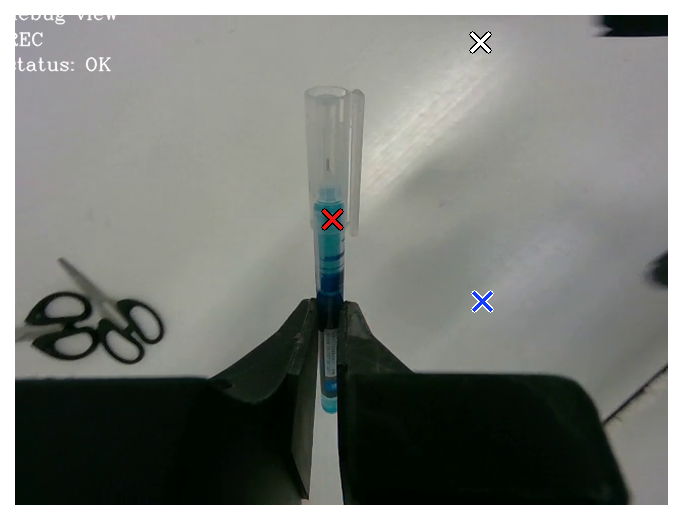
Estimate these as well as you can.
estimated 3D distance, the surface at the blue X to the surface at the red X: 284 mm
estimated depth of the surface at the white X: 340 mm
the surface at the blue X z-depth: 366 mm
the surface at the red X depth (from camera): 118 mm
